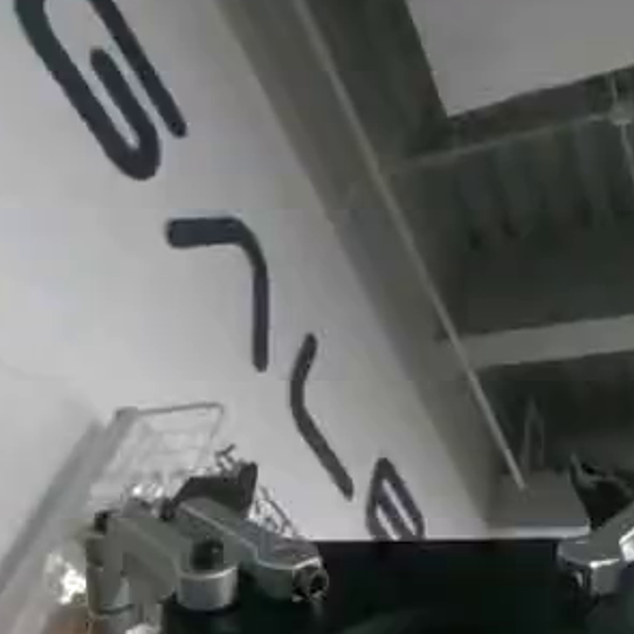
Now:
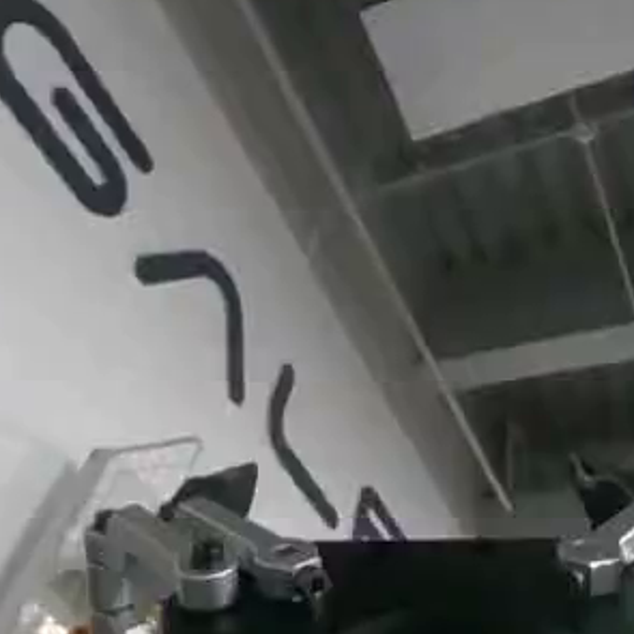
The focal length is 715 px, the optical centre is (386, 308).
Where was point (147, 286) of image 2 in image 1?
[176, 250]
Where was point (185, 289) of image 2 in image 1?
[213, 254]
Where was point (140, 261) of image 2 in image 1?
[172, 224]
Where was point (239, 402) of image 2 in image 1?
[262, 370]
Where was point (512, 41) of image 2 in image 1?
[554, 19]
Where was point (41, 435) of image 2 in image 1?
[69, 392]
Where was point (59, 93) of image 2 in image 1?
[97, 54]
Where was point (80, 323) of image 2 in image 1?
[110, 284]
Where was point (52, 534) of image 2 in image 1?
[76, 489]
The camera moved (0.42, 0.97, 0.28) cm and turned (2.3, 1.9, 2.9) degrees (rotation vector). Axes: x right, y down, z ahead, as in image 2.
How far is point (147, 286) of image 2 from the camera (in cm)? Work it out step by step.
Match in image 1: (176, 250)
Lens distortion: small
Corrected for the turn = (176, 250) rotated by (-2.3, -1.9, -2.9) degrees = (149, 290)
Disparity in y = 290 - 286 = 4 px, too small to triangulate
Depth ≈ 191.0 cm
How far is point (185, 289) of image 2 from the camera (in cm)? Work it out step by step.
Match in image 1: (213, 254)
Lens distortion: small
Corrected for the turn = (213, 254) rotated by (-2.3, -1.9, -2.9) degrees = (186, 292)
Disparity in y = 292 - 289 = 3 px, too small to triangulate
Depth ≈ 204.8 cm
